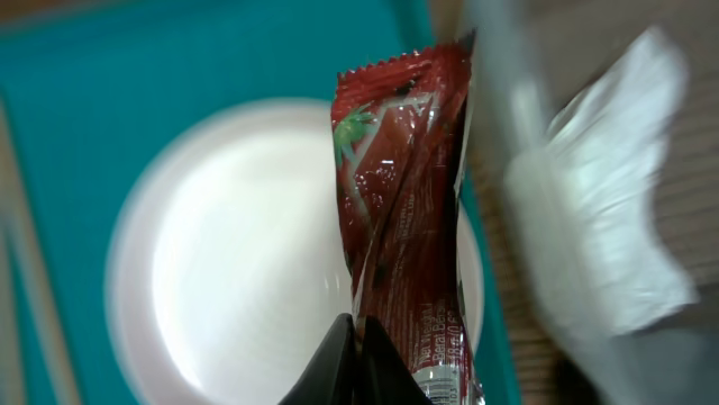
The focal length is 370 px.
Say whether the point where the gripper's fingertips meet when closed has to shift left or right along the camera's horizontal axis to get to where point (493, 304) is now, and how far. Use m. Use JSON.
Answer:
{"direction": "right", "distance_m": 0.064}

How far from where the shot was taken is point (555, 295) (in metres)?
0.169

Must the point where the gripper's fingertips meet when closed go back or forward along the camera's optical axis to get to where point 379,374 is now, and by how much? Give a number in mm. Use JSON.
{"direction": "back", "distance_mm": 32}

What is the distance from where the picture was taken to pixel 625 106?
0.169m

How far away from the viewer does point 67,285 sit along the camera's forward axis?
18.5 centimetres

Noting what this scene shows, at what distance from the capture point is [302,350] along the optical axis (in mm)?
171

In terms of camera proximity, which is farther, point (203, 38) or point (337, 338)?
point (203, 38)

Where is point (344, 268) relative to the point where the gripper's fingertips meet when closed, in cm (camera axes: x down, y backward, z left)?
(-0.3, -7.6, 0.5)

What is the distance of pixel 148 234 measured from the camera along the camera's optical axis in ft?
0.580

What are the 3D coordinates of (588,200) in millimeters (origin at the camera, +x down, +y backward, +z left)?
(0, -170, -109)

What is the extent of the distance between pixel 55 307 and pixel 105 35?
0.141m

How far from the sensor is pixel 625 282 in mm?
169

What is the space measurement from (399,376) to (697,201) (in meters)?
0.185

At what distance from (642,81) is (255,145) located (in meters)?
0.184

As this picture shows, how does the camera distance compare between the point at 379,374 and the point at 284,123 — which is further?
the point at 284,123

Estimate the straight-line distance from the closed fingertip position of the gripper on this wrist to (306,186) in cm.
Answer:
9.0

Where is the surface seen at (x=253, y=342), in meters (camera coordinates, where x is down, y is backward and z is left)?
(0.067, -0.173, 0.049)

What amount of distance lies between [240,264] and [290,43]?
11.0 cm

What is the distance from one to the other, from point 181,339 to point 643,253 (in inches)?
8.75

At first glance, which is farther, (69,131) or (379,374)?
(69,131)

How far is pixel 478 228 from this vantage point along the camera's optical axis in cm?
17.2

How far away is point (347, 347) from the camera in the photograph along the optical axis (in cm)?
7.4

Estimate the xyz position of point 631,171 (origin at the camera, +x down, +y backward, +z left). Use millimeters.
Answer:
(-14, -169, -129)

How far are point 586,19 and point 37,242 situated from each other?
29.3 cm

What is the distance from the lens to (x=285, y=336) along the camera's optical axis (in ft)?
0.564
